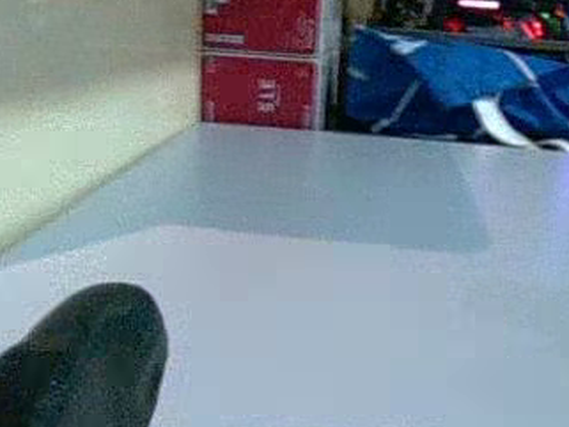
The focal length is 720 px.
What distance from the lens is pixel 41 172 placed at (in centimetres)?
53.3

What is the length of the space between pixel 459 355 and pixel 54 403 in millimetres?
309

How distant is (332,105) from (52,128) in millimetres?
541

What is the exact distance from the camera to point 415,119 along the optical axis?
0.99 meters

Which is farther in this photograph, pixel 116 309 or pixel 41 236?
pixel 41 236

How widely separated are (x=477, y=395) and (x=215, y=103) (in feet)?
2.25

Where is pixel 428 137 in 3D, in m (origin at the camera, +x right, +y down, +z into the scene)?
(0.199, -0.103, 0.994)

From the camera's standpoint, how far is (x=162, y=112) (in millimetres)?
810

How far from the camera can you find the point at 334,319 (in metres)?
0.39

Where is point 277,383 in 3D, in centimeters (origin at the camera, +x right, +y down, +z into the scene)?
(-0.3, 7.8, 32.3)

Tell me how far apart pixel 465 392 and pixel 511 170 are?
1.629ft

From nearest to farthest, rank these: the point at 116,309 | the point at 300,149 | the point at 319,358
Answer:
the point at 116,309 → the point at 319,358 → the point at 300,149

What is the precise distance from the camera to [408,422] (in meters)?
0.29

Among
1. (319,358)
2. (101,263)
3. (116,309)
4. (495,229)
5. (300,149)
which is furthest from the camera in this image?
(300,149)

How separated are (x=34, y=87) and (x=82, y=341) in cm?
46.8

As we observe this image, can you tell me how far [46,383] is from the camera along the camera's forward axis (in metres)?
0.07

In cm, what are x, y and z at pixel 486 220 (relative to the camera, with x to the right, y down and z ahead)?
(16.6, 0.7, 58.1)

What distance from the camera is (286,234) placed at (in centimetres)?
52.5

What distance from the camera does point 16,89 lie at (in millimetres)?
489

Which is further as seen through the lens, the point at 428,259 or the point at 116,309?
the point at 428,259

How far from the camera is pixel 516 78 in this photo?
98.9 cm

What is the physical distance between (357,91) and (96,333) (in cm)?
96.5

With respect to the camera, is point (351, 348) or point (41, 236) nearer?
point (351, 348)
